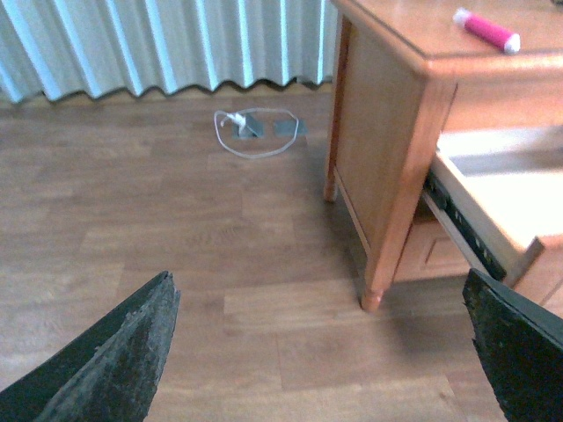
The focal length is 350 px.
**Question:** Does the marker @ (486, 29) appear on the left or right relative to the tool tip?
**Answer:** Right.

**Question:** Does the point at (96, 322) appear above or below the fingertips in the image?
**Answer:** Below.

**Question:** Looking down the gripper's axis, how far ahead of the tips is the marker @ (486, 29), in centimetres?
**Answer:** 36.7 centimetres.

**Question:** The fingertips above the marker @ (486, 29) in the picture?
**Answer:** No.

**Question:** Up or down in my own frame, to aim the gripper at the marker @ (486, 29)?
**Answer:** Up.

